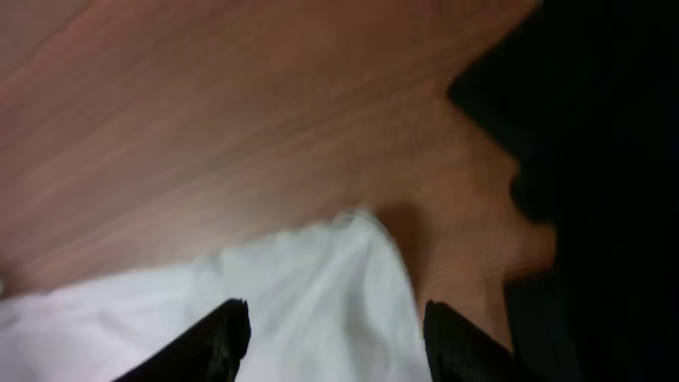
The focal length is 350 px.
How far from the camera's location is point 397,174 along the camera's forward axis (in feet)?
0.717

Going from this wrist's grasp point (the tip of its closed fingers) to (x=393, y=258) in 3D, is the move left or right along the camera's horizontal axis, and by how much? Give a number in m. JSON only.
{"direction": "right", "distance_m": 0.035}

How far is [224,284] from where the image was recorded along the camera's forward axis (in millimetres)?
259

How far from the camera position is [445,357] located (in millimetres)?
80

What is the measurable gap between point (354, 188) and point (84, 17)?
0.348 meters

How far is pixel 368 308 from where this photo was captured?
0.217m

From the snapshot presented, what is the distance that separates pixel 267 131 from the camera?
0.843 feet

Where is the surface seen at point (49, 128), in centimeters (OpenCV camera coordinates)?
(-30.1, -6.4, 35.7)

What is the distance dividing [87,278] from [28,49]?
0.896ft

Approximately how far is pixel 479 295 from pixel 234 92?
22.5cm

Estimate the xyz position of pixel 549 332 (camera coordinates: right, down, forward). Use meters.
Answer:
(0.106, 0.071, 0.170)

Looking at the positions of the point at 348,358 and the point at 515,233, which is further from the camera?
the point at 348,358

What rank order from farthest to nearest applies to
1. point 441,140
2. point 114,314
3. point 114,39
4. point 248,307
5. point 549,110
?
point 114,39
point 114,314
point 248,307
point 441,140
point 549,110

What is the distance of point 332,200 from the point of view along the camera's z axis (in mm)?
233

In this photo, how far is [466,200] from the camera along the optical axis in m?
0.202

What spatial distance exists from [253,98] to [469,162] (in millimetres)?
165

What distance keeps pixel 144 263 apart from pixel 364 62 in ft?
0.793

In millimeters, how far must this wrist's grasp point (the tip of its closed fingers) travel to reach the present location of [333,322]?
140

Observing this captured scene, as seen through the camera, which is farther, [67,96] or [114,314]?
[67,96]

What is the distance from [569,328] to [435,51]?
0.171m

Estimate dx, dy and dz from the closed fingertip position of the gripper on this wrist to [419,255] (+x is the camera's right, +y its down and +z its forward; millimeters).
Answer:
(51, 5, 114)

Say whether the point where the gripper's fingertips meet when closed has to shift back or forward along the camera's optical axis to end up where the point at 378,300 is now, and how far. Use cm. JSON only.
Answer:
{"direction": "forward", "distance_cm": 12.1}

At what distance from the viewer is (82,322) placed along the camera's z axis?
31.2cm

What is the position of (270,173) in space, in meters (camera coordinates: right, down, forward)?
(-0.049, -0.012, 0.253)

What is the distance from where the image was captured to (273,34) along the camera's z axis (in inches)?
10.37

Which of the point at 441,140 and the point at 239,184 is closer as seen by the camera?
the point at 441,140

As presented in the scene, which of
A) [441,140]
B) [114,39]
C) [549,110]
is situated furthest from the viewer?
[114,39]
